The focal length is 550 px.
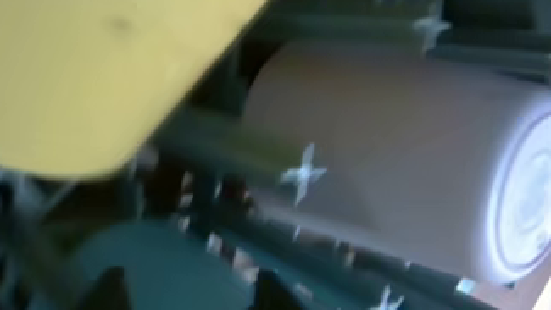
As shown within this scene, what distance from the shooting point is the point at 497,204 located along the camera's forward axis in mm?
155

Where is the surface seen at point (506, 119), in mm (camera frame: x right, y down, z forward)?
(58, -10, 152)

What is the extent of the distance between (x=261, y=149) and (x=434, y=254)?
0.063 m

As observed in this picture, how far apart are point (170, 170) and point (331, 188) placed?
56mm

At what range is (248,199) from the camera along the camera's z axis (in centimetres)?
20.2

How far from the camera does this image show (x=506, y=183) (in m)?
0.155

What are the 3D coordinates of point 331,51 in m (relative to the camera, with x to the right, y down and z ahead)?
(0.018, -0.035, 0.187)

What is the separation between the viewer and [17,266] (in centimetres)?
15.5

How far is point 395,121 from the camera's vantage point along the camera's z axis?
162 mm

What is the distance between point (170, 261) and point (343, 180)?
0.057m

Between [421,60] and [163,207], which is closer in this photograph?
[421,60]

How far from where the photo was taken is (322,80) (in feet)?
0.591

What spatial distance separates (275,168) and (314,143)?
5.1cm

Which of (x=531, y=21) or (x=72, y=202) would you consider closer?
(x=72, y=202)

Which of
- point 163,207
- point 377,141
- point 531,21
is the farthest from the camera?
point 531,21

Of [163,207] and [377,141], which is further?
[163,207]

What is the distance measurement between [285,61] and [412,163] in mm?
58

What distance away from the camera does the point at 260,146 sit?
0.445ft

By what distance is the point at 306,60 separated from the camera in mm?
188

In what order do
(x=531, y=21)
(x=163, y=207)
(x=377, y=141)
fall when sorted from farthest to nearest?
(x=531, y=21) → (x=163, y=207) → (x=377, y=141)

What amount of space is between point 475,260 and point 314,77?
7.0cm

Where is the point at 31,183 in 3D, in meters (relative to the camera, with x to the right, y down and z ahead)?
(-0.074, 0.009, 0.160)

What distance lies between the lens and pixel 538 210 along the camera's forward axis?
167 millimetres
